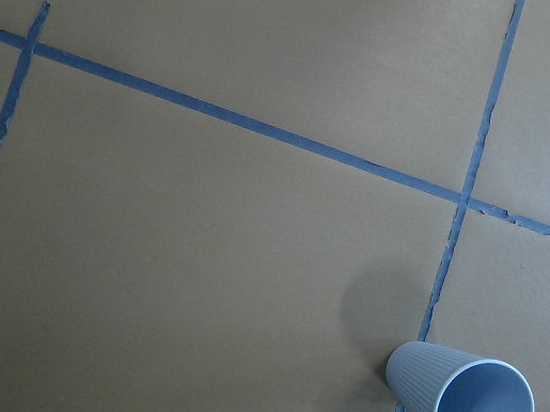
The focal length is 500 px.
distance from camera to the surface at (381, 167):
45.7 centimeters.
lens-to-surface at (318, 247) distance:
44.3 centimeters.
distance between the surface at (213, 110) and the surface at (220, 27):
7.1 centimeters.
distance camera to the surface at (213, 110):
42.6 centimeters.
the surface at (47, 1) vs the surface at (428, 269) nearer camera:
The surface at (47, 1).
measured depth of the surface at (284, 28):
44.1 centimeters.
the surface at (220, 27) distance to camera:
43.0 centimeters.
